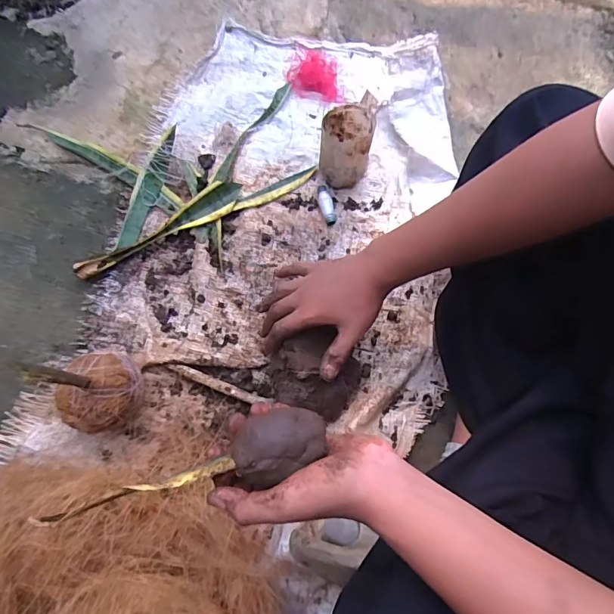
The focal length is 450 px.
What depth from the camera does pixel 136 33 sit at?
73.6 centimetres

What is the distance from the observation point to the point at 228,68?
70.8 centimetres

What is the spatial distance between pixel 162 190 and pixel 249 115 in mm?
180

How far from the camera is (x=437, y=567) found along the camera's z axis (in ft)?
0.912

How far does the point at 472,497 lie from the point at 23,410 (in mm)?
515

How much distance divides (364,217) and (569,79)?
1.534 feet

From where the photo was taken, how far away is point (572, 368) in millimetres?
418

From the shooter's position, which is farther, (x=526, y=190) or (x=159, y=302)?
(x=159, y=302)

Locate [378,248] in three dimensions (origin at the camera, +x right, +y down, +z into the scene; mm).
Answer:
(71, -58, 448)

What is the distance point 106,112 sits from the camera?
2.273ft

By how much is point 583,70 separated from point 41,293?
931 mm

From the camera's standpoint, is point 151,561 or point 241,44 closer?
point 151,561

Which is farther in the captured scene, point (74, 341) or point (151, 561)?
point (74, 341)

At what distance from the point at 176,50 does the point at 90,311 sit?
45.1cm

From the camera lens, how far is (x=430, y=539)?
28.3 centimetres

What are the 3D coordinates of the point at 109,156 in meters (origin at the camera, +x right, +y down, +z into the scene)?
(-0.291, -0.222, 0.662)

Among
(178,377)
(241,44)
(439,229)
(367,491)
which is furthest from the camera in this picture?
(241,44)

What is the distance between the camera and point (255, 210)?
64.5 cm

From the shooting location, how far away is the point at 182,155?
0.656 metres

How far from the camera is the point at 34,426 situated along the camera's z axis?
54.0 cm

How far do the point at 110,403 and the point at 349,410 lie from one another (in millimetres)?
266

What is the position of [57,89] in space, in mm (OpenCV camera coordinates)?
(-397, -346, 718)

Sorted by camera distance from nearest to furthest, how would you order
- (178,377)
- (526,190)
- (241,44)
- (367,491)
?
(367,491) < (526,190) < (178,377) < (241,44)
